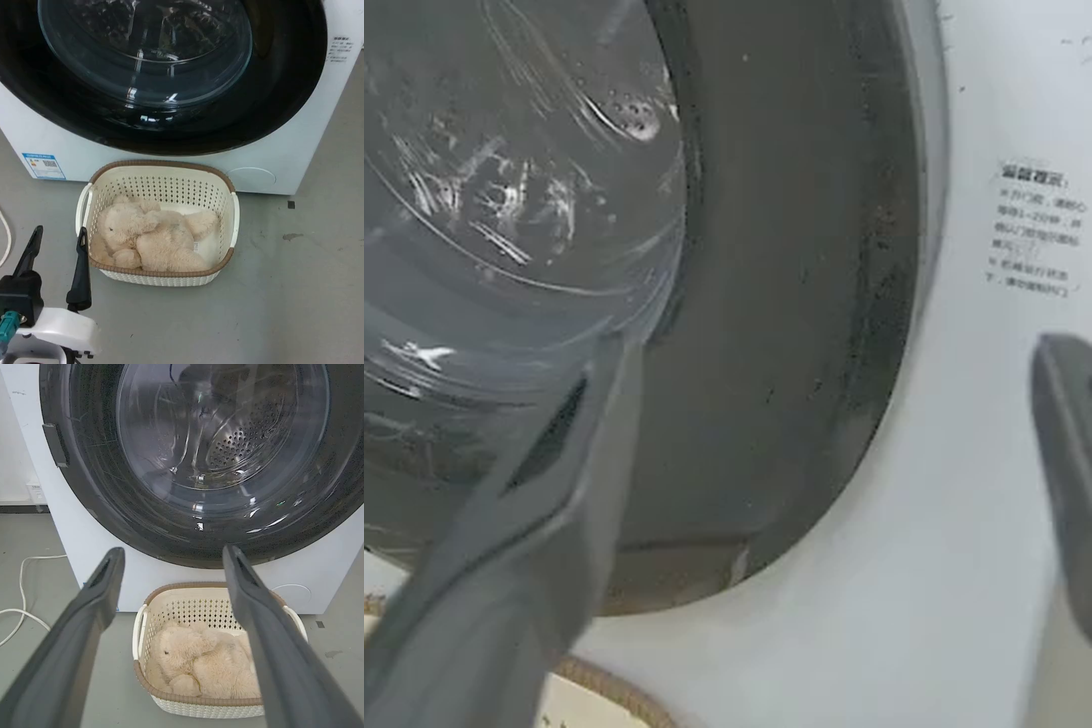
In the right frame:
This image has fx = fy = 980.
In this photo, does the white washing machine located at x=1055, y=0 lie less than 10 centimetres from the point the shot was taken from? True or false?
false
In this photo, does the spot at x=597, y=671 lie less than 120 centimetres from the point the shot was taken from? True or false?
true
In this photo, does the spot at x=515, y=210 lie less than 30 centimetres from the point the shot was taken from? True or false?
false
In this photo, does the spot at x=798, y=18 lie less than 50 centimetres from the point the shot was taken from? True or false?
true
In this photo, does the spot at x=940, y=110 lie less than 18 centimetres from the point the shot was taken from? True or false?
false
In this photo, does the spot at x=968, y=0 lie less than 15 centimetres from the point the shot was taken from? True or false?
false
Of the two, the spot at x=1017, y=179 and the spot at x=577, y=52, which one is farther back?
the spot at x=577, y=52
